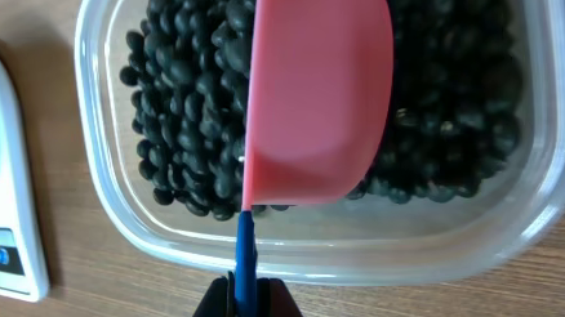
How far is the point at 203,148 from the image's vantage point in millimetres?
155

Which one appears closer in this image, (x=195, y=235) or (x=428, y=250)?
(x=428, y=250)

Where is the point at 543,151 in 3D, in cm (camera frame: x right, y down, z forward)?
(5.5, -0.2, 9.2)

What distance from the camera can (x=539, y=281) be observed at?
16.0 cm

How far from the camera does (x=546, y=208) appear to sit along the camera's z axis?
3.58 inches

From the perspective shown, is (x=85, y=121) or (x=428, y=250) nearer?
(x=428, y=250)

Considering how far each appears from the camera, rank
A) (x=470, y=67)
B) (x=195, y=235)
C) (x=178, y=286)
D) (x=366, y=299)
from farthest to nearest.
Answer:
(x=178, y=286)
(x=366, y=299)
(x=195, y=235)
(x=470, y=67)

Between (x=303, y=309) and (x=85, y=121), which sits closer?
(x=85, y=121)

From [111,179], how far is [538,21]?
0.147 metres

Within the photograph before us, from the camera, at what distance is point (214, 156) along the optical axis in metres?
0.153

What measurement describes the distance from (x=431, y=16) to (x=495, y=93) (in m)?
0.030

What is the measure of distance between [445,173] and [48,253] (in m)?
0.307

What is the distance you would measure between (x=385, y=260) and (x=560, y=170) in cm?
4.4

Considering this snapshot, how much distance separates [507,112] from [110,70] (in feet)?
0.464

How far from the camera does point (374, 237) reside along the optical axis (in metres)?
0.184

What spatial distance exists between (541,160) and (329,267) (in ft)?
0.188

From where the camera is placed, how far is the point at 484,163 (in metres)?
0.126

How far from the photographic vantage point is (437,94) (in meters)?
0.136

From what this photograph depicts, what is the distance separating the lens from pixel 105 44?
16.1 centimetres

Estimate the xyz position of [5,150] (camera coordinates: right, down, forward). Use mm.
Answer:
(-204, -6, 292)

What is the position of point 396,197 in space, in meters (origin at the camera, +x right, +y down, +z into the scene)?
(0.038, 0.013, 0.146)

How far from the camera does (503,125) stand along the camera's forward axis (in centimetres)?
12.0

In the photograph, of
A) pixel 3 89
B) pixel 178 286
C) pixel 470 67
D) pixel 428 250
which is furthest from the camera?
pixel 3 89
